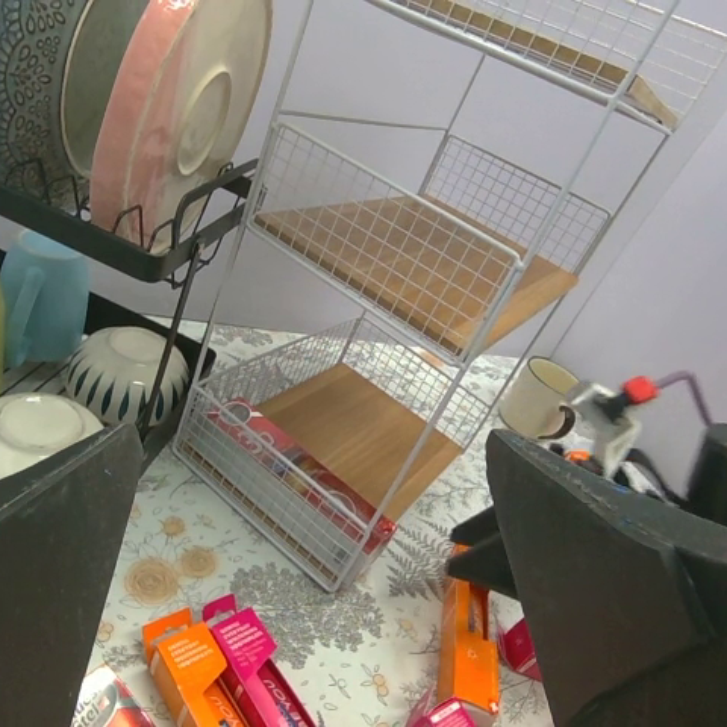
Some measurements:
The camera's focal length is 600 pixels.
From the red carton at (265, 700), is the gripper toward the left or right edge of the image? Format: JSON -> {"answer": "right"}
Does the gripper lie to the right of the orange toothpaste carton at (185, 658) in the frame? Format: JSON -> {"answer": true}
